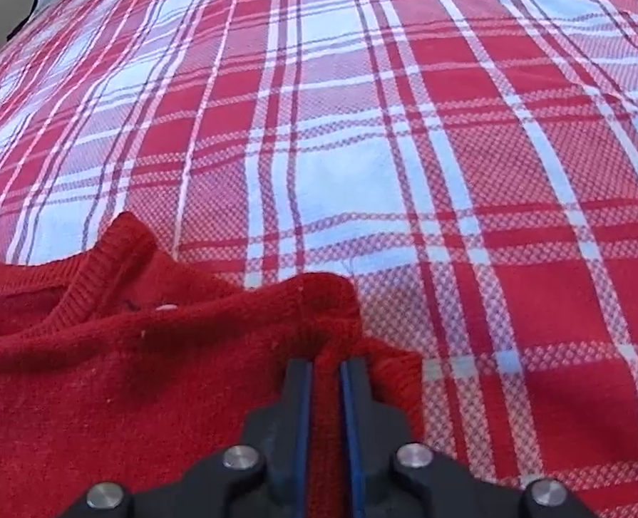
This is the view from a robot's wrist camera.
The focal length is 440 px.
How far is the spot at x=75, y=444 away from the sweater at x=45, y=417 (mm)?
Estimated: 22 millimetres.
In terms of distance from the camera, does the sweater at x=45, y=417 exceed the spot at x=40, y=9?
No
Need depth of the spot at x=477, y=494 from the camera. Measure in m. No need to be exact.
Close to 0.06 metres.
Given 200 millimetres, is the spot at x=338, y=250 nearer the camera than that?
Yes
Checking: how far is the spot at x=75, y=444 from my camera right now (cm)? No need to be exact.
It's 13 centimetres away.
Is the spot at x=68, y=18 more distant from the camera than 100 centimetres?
No
